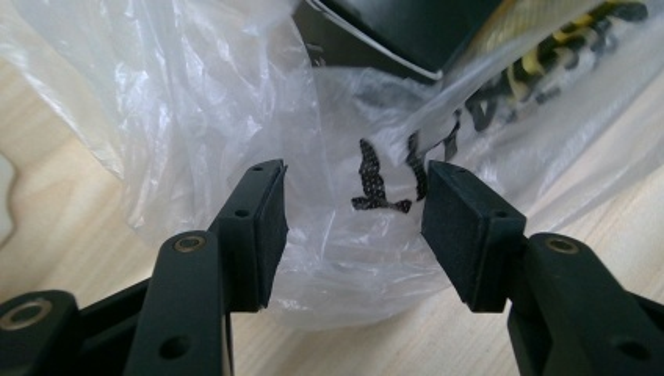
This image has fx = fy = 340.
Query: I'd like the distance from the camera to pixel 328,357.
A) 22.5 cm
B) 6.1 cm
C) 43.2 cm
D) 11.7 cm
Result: D)
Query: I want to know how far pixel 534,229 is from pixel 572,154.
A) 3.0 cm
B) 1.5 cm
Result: A)
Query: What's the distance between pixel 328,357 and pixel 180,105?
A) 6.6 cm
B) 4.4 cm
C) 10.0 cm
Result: C)
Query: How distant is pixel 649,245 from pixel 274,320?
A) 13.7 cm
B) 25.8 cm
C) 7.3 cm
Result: A)
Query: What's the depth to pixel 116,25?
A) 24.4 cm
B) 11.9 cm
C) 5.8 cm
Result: B)
